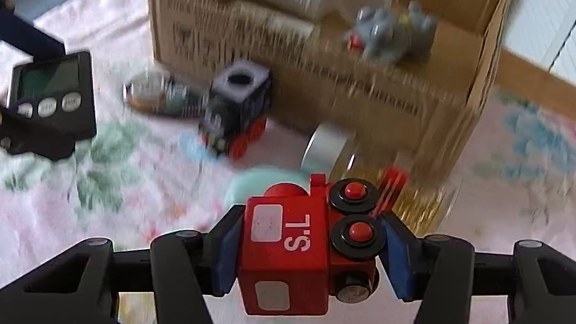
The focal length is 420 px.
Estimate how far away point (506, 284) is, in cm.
8.3
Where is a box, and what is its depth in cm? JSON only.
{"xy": [417, 111], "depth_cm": 24.6}
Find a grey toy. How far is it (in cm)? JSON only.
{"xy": [385, 35], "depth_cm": 31.9}
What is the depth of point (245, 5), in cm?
37.1
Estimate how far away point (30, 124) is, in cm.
15.3
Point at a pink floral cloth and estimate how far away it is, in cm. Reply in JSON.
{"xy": [529, 172], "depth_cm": 31.0}
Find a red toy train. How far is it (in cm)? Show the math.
Location: (307, 248)
Edge pixels: (241, 244), (384, 244)
Apparent size = 384 - 241 = 143 px
Actual size ≈ 4.1 cm
Distance = focal length * actual size / apparent size = 420 * 4.1 / 143 = 12.0 cm
